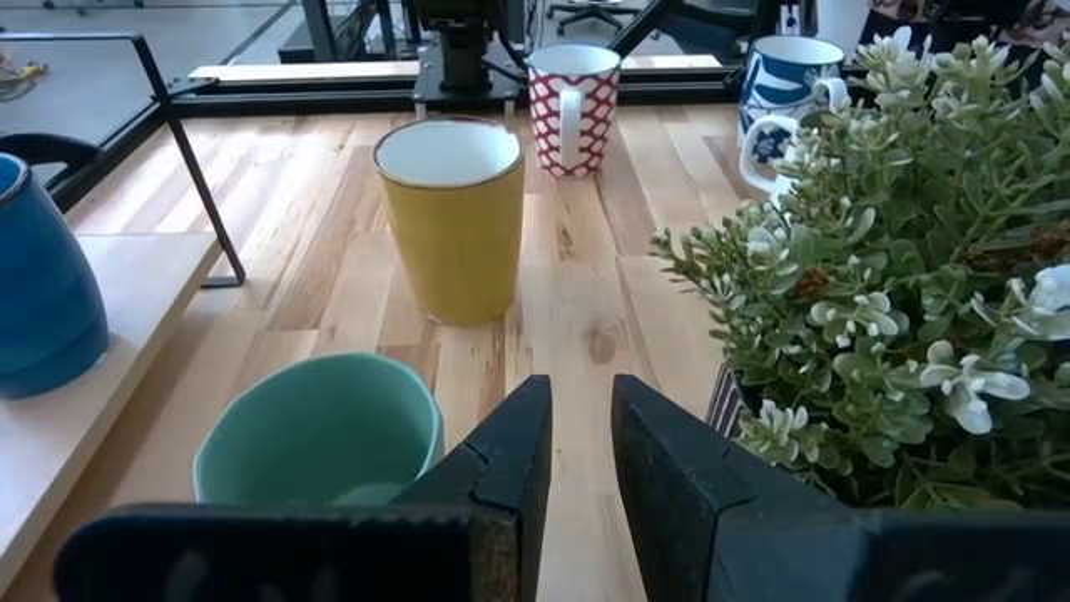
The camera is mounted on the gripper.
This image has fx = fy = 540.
**Question:** I'm trying to tell which is farther from the camera, the yellow-patterned mug near (447,158) or the handle near (570,97).
**Answer:** The handle

**Question:** Let me know whether the yellow-patterned mug near (447,158) exceeds 1.3 inches in width.
**Answer:** Yes

**Question:** The yellow-patterned mug near (447,158): how long? Round it.
**Answer:** 5 inches

**Question:** Please tell me the depth of the teal mug near (325,440) as seen from the camera. Round it.
**Answer:** 10 inches

**Question:** What's the spatial distance between the handle near (570,97) and the yellow-patterned mug near (447,158)? Round it.
**Answer:** 6 inches

